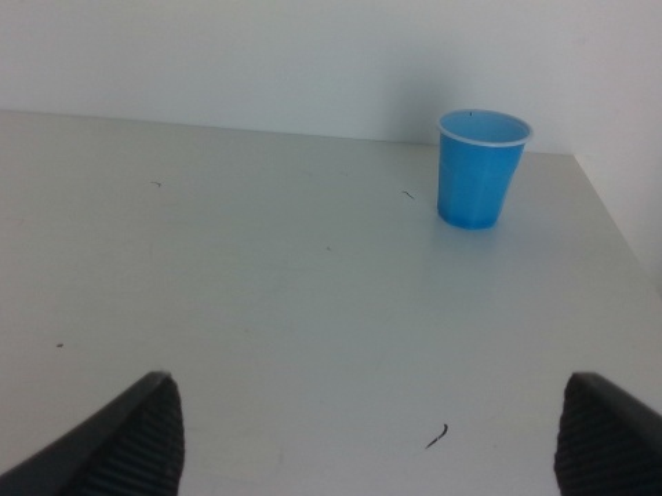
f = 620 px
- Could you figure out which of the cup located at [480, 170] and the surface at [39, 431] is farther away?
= cup located at [480, 170]
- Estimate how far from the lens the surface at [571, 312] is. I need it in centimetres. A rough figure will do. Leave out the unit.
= 40
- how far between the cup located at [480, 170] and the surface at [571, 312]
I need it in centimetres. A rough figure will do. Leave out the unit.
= 12
